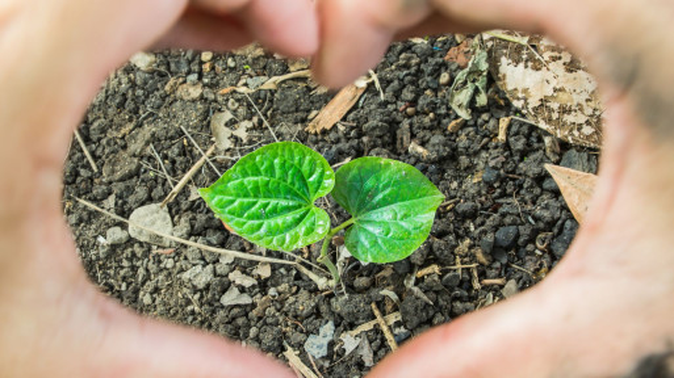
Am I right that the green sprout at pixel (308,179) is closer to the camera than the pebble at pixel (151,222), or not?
Yes
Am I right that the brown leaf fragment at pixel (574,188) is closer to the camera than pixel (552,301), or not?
No
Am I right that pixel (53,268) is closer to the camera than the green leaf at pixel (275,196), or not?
Yes
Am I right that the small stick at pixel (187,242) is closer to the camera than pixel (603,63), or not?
No
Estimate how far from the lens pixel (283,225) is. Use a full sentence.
In camera coordinates, pixel (283,225) has a depth of 30.6 cm.
